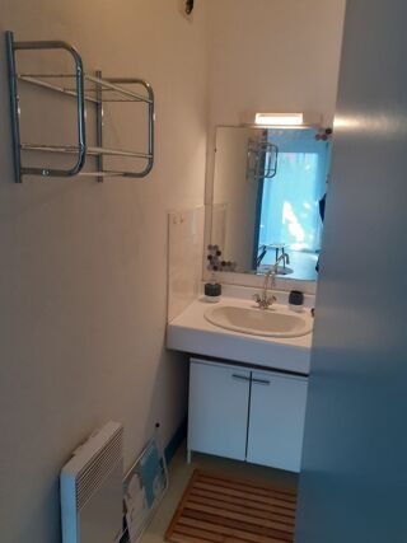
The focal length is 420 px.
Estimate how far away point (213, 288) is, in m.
2.398
